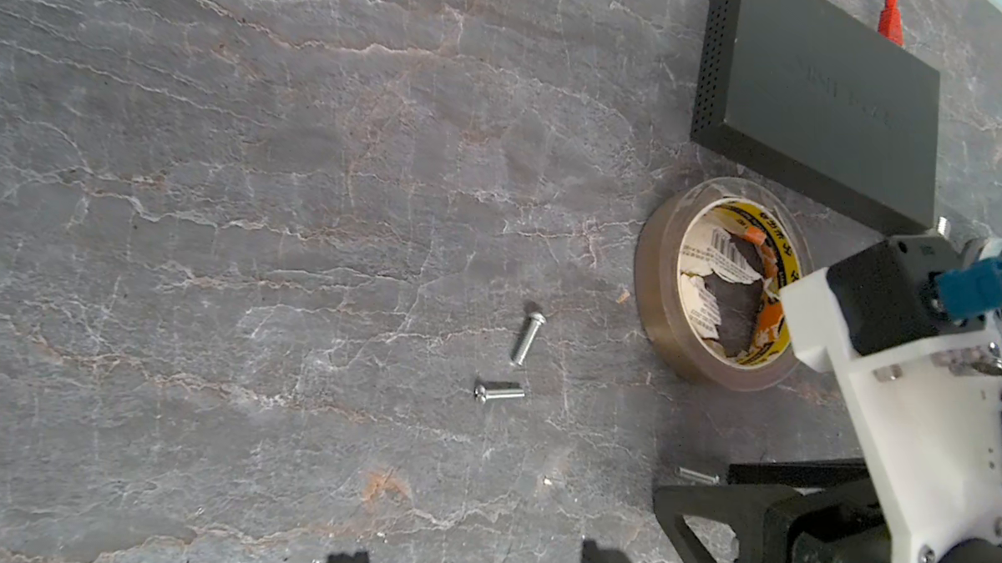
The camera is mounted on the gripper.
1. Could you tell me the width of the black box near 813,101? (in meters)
0.107 meters
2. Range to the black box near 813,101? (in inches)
12.0 inches
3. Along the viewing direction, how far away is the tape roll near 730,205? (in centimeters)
28.5 centimeters
